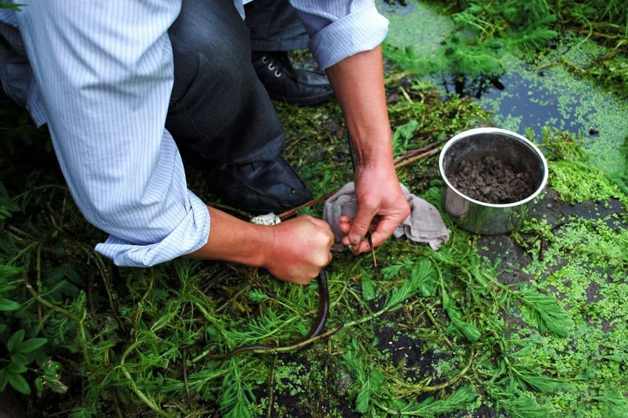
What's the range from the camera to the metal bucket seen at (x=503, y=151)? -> approximately 116.0 centimetres
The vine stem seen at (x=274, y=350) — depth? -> approximately 105.2 centimetres
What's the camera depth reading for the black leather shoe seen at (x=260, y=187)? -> approximately 116.6 centimetres
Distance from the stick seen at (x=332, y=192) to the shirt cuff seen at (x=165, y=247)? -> approximately 37.1 centimetres
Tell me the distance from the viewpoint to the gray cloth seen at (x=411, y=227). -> approximately 113.6 centimetres
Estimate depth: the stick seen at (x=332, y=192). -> approximately 118.0 centimetres
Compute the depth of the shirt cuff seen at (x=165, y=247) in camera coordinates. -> approximately 87.8 centimetres
